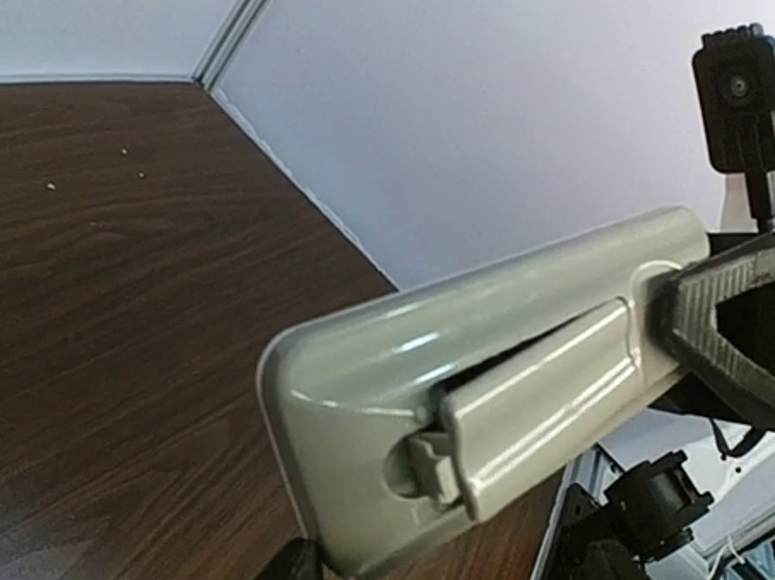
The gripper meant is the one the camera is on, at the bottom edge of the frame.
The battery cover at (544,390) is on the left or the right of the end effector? right
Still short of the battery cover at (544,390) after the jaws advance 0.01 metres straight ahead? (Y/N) Y
